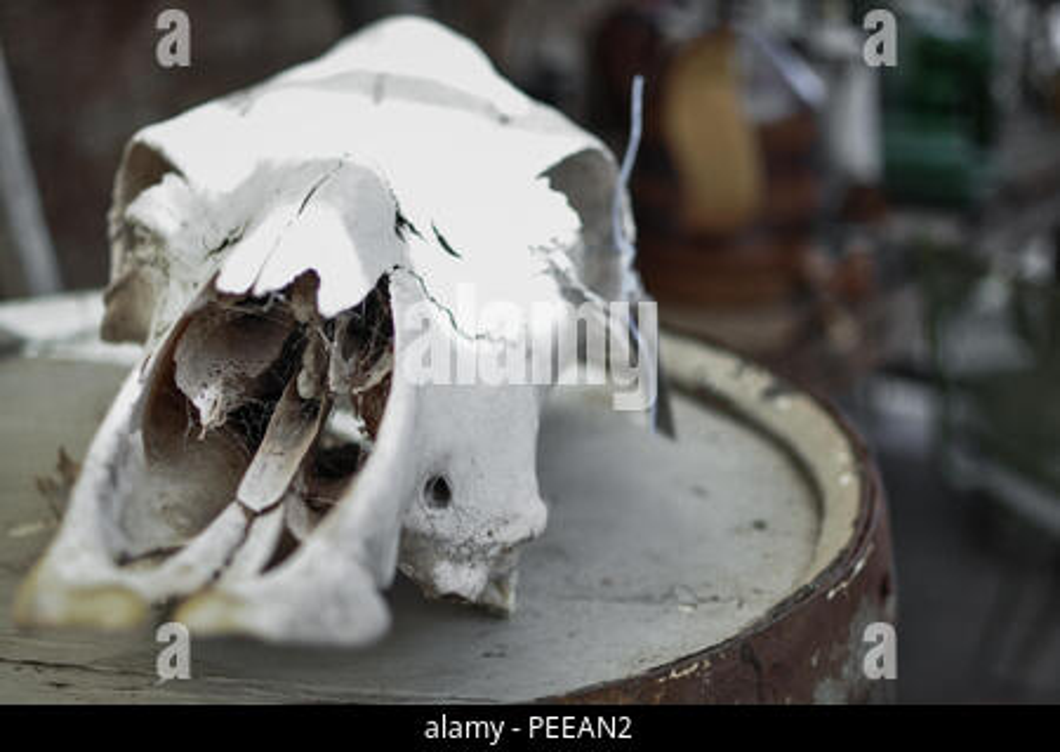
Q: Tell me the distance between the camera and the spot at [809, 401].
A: 38.3 inches
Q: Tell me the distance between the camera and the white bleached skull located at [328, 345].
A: 29.0 inches
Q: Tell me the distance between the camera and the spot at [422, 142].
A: 32.2 inches
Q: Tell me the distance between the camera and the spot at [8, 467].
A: 36.0 inches
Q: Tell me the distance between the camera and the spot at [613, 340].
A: 33.1 inches
